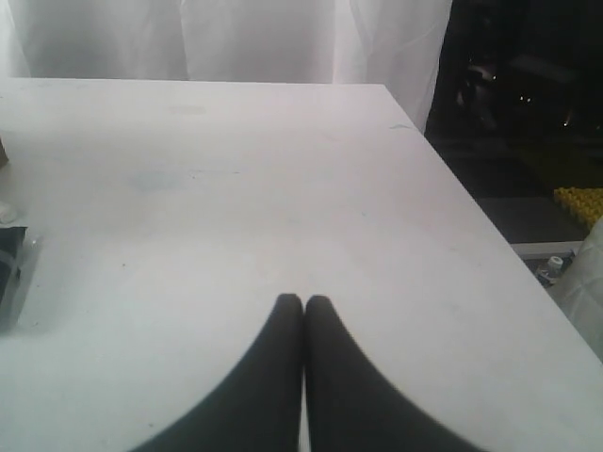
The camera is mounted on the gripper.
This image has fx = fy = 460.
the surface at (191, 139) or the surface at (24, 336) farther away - The surface at (191, 139)
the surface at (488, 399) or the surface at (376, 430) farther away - The surface at (488, 399)
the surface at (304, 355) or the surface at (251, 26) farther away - The surface at (251, 26)
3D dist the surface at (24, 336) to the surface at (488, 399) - 29.4 centimetres
